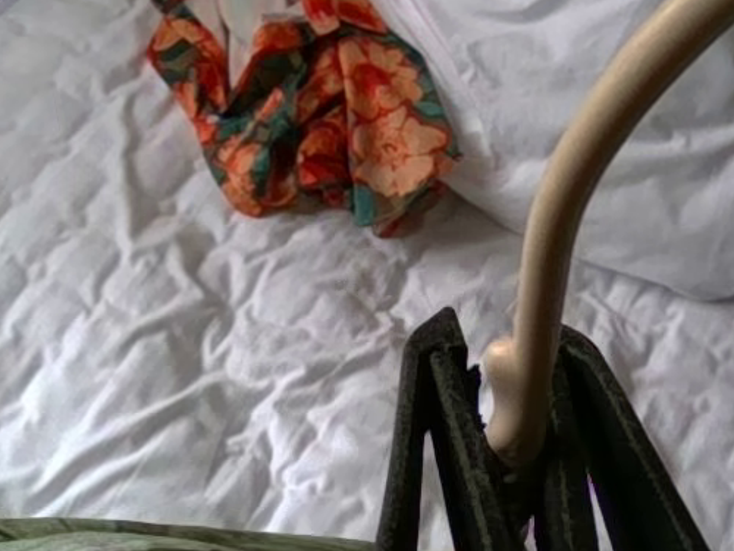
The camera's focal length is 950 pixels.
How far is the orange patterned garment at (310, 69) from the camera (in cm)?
98.1
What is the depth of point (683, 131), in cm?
86.1
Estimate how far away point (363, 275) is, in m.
0.93
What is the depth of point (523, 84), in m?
0.89
